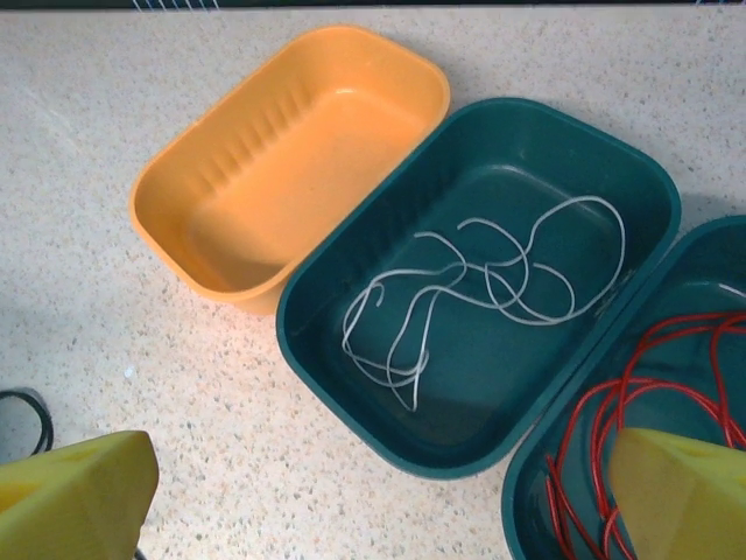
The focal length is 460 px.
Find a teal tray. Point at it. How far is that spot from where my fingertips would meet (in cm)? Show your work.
Where the fingertips would meet: pixel (381, 454), depth ~ 9.3 cm
Teal tray: pixel (547, 123), depth ~ 31.5 cm
Forward = object depth - fingertip depth = 31.5 - 9.3 = 22.2 cm
Right of the fingertips ~ 11.8 cm
Down from the fingertips ~ -14.7 cm
Straight-line distance = sqrt(forward**2 + right**2 + down**2) = sqrt(22.2**2 + 11.8**2 + (-14.7)**2) = 29.1 cm
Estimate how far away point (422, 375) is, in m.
0.314
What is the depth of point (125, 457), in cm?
8.3
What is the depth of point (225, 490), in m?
0.309
